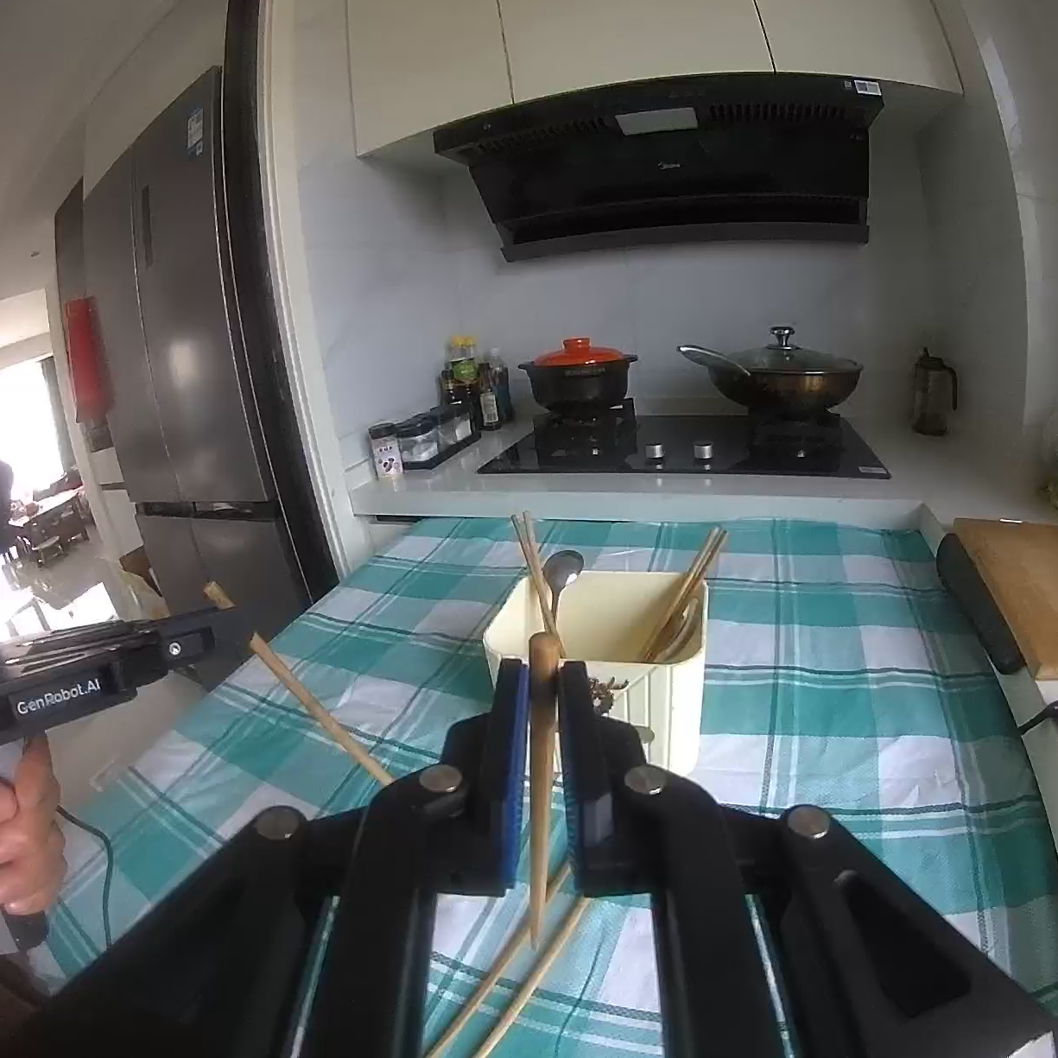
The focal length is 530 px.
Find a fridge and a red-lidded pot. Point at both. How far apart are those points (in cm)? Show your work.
Fridge: at (194, 436), depth ≈ 106.2 cm
Red-lidded pot: at (583, 377), depth ≈ 100.3 cm
Offset in the image plane ≈ 91.2 cm
Depth offset = 106.2 − 100.3 = 5.9 cm
Distance = √(offset in the image plane² + depth offset²) = √(91.2² + 5.9²) = 91.4 cm
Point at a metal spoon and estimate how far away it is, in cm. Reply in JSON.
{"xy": [559, 573], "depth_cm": 46.6}
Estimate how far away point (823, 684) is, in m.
0.439
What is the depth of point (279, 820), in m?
0.064
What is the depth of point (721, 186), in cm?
89.9
